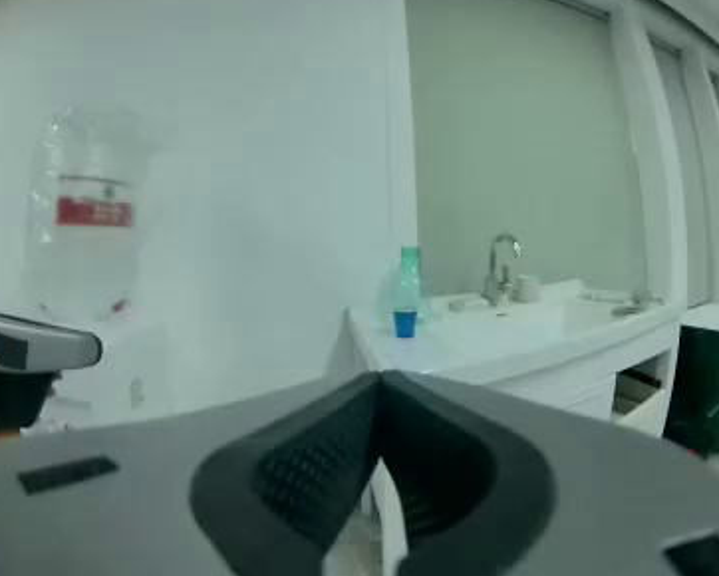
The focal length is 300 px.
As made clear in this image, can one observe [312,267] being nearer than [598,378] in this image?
No

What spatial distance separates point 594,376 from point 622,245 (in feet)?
4.293

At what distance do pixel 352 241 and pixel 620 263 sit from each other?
160.6 centimetres

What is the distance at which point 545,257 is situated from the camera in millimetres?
1305

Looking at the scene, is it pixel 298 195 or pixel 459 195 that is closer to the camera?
pixel 298 195

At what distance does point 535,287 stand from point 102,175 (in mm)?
1327

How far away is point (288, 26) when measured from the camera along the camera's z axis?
860 millimetres

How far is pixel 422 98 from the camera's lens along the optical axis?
1.119 m

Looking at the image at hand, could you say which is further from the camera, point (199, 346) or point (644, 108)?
point (644, 108)

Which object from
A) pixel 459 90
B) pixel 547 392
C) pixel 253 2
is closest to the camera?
pixel 547 392

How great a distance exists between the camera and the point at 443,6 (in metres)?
1.071

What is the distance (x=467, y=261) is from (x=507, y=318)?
335 mm

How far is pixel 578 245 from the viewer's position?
1338 millimetres

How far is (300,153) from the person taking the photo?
94.4cm

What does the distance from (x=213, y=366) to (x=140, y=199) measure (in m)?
0.611

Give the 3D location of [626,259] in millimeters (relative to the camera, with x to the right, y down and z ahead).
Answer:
(1593, -97, 1418)

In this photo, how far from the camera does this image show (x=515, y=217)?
1254 mm

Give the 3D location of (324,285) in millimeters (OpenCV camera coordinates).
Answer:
(-117, -8, 1017)

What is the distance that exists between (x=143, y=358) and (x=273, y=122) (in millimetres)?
820

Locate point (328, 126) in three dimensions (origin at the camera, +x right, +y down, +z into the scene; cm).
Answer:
(-11.4, -56.0, 94.0)

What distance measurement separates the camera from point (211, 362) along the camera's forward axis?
1.006m

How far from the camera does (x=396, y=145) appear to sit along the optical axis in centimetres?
98.0

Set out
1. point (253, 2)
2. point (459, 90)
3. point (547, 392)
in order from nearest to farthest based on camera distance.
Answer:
point (547, 392) < point (253, 2) < point (459, 90)
